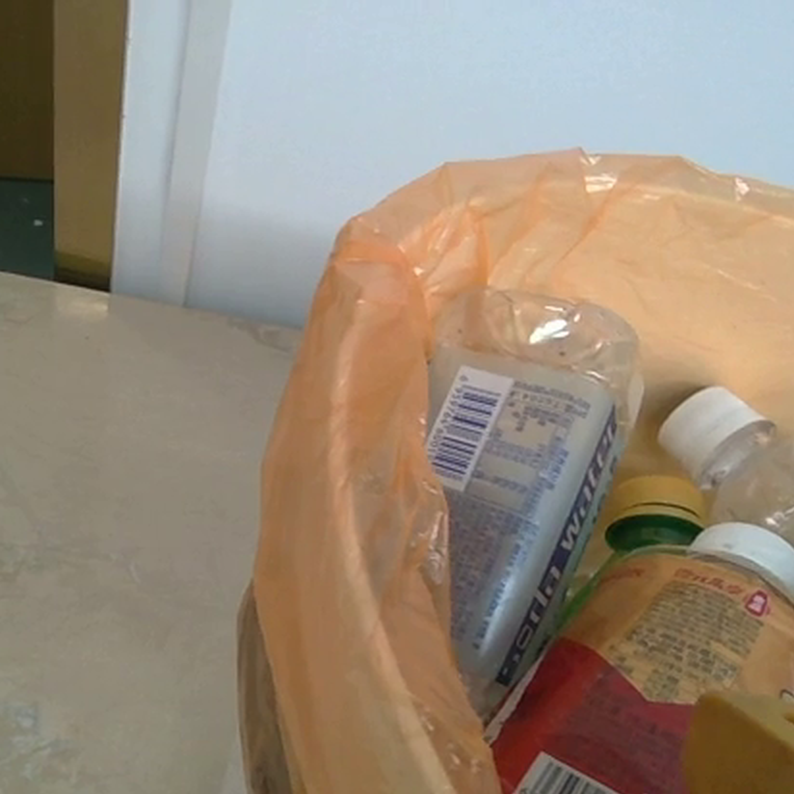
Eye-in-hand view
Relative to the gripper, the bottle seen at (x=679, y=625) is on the right.
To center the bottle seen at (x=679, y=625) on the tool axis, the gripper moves 8.4 cm right and 3.5 cm down.
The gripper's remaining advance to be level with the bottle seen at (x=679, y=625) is 6.5 cm.
